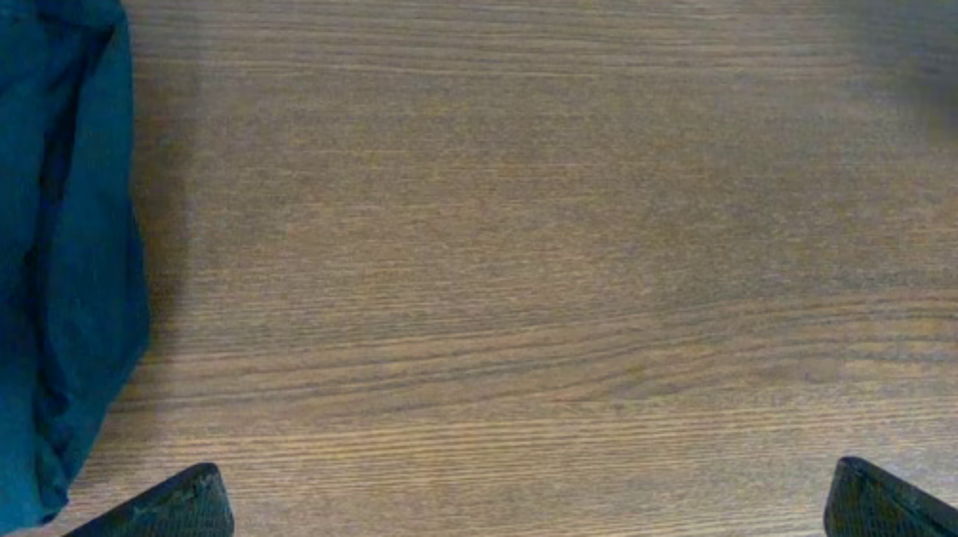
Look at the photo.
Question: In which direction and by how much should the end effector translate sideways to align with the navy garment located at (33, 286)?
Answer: left: 18.7 centimetres

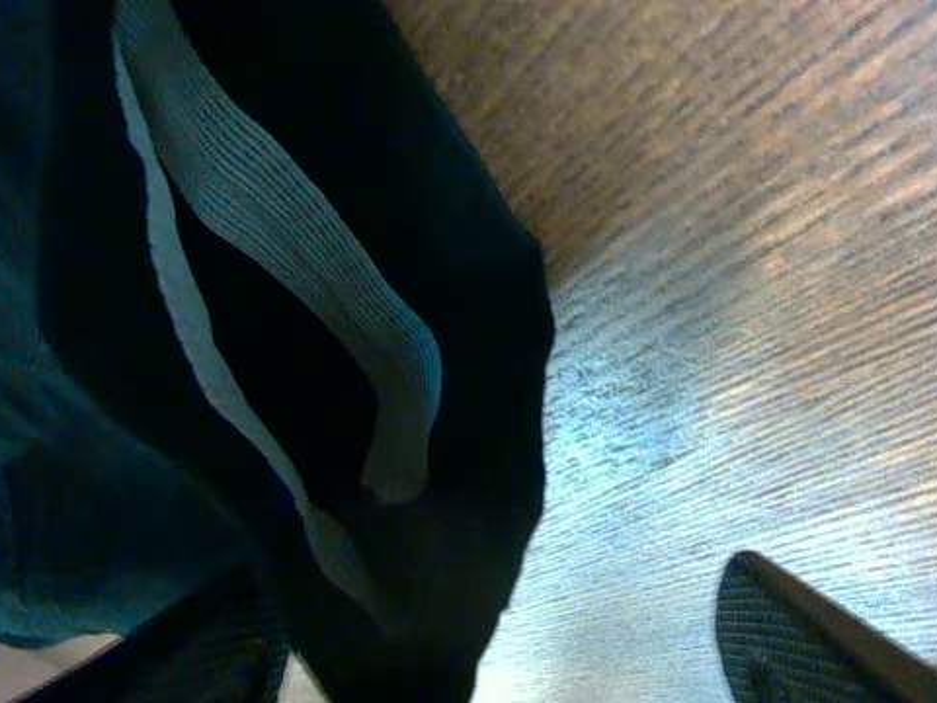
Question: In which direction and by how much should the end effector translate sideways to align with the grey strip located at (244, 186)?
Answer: left: 3.7 centimetres

